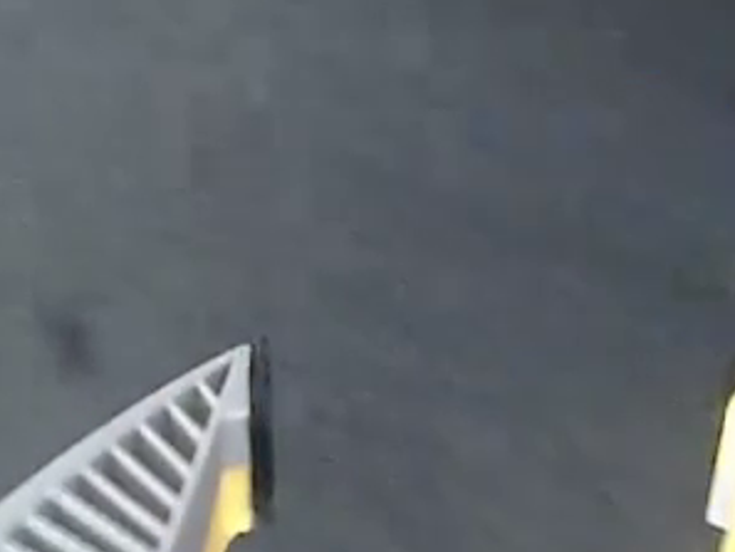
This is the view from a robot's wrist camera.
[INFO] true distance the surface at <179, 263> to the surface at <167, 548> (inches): 3.9
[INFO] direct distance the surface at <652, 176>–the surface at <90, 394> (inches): 4.2
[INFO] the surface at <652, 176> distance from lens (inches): 6.3
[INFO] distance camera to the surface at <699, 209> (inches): 6.2
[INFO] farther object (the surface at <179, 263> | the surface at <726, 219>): surface at <179, 263>
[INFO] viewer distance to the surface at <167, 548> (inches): 3.8
